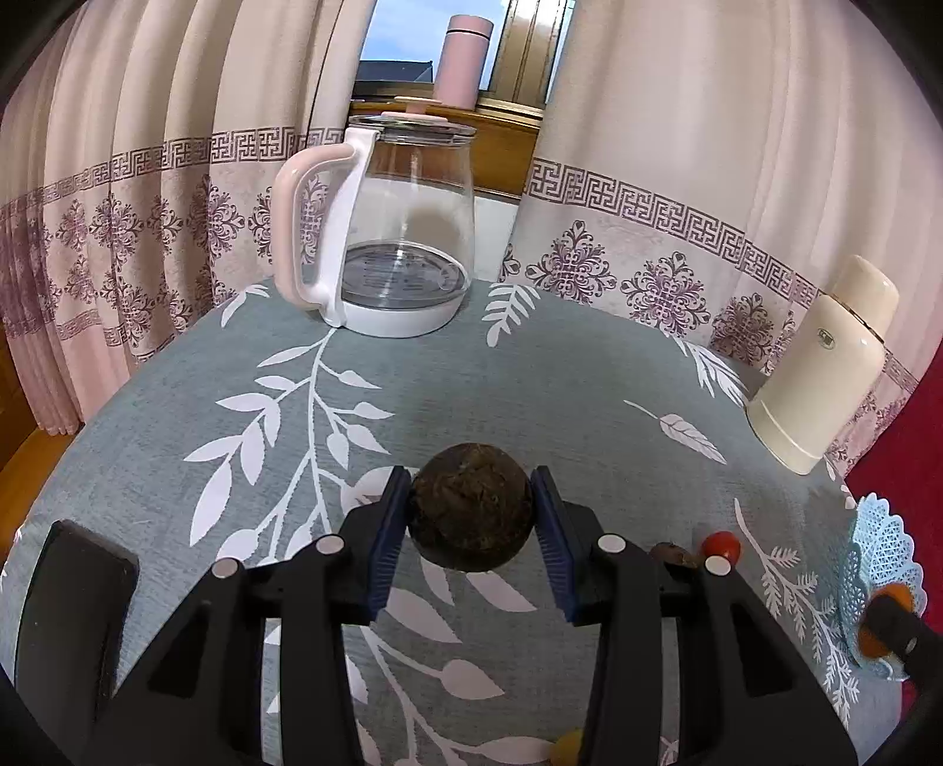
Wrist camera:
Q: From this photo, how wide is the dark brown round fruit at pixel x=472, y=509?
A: 37 millimetres
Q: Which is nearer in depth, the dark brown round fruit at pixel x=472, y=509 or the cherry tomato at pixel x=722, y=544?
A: The dark brown round fruit
